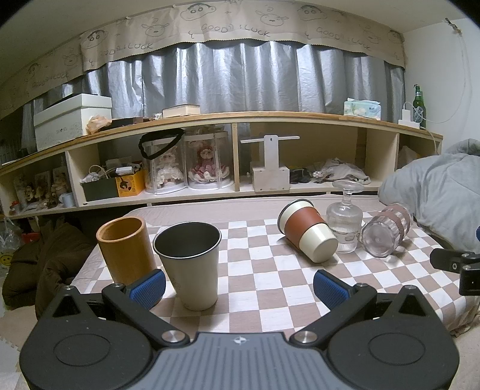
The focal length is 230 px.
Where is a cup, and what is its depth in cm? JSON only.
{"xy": [187, 247], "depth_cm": 30.2}
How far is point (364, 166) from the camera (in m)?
1.028
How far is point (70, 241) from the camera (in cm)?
65.6
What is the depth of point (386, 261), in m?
0.347
